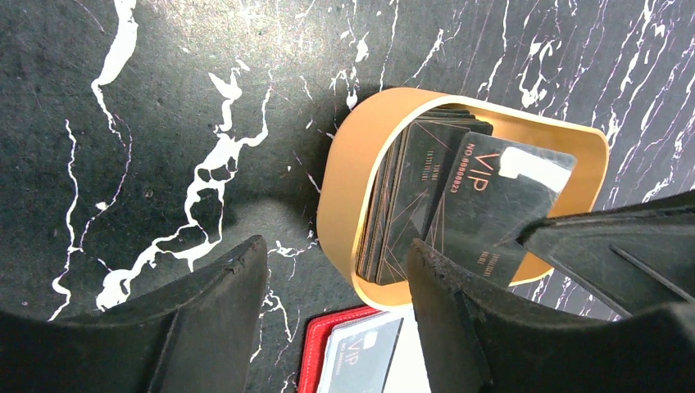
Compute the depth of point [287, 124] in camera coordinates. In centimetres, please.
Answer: It's roughly 15.5 cm from the lens.
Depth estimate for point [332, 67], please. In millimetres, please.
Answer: The depth is 155 mm.
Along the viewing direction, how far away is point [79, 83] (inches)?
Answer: The camera is 4.5 in from point [79, 83].
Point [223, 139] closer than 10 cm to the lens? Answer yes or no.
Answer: no
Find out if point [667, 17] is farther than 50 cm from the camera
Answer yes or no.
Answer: no
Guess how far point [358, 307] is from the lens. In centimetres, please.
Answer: The camera is 22.2 cm from point [358, 307].
